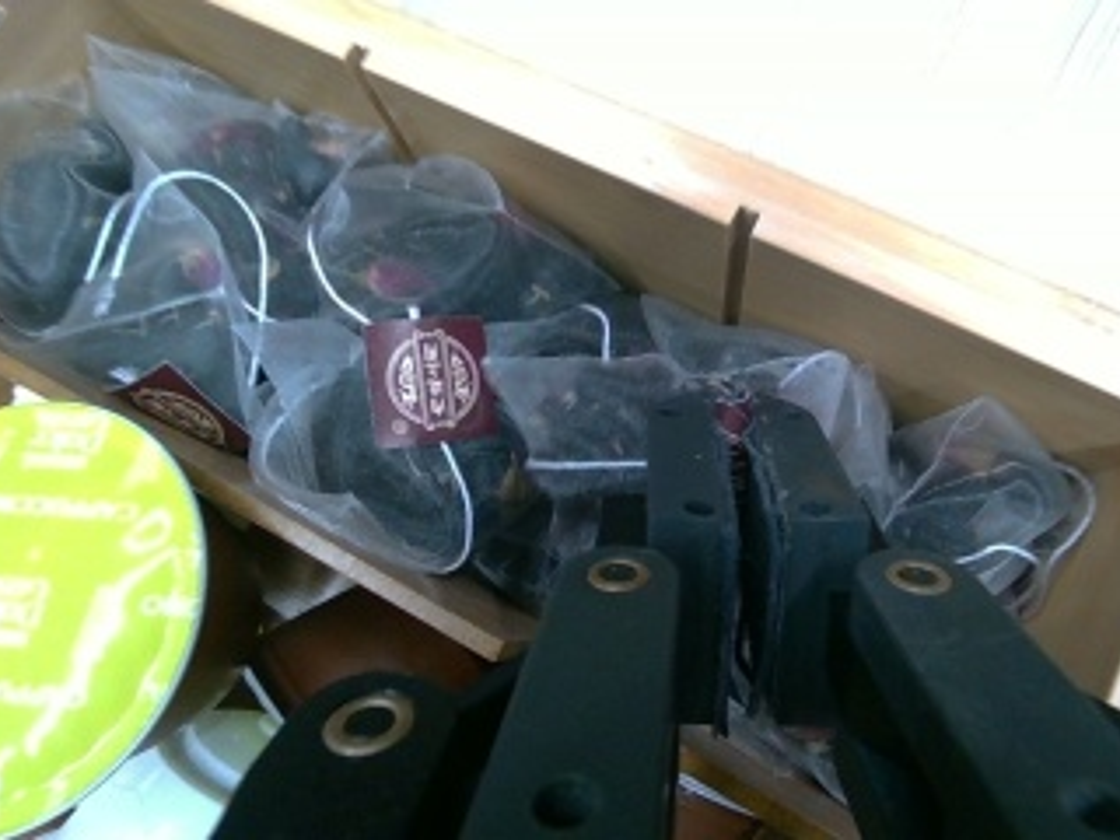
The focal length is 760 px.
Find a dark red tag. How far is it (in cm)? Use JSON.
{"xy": [428, 383], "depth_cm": 12.5}
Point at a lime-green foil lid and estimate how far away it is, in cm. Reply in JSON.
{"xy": [61, 526], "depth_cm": 9.5}
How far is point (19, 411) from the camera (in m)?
0.10
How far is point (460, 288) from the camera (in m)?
0.13
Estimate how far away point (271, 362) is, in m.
0.12
